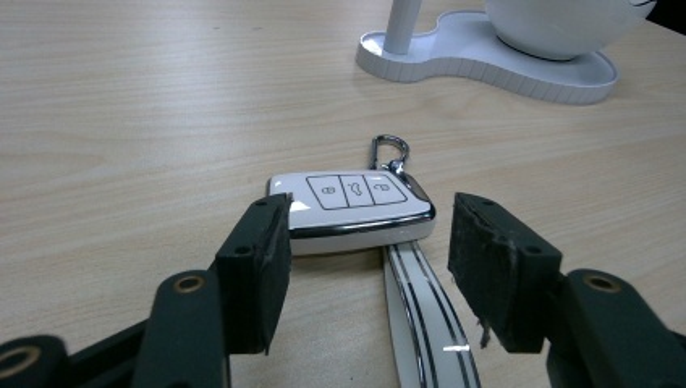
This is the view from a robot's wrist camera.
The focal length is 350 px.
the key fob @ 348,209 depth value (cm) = 13.2
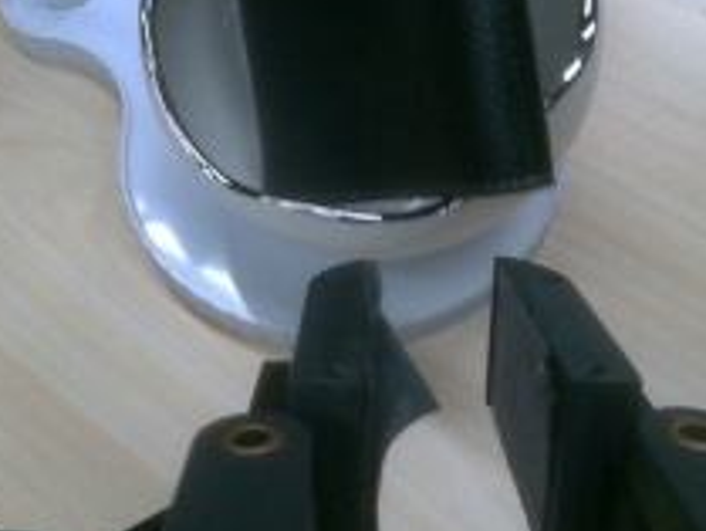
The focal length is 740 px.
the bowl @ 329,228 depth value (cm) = 20.9
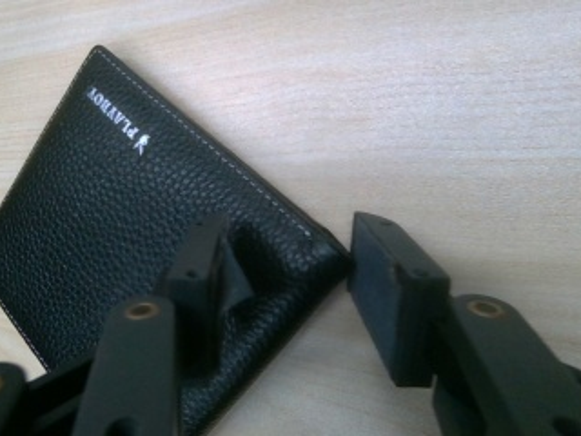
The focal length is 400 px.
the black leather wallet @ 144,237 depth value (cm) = 10.8
